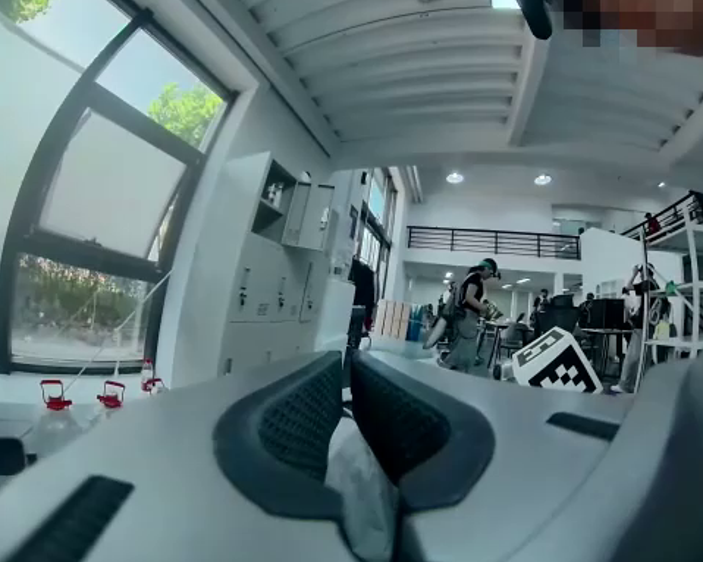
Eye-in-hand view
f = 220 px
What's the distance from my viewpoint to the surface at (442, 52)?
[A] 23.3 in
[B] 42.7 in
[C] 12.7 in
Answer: B
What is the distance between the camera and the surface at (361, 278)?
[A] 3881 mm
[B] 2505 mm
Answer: A
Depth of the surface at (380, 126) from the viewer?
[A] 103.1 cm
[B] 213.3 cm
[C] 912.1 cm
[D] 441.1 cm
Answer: B
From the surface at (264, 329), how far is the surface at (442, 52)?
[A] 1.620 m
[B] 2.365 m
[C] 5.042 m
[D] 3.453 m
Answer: B
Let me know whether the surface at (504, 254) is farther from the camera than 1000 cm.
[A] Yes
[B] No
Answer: B
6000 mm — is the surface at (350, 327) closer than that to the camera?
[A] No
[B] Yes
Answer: B
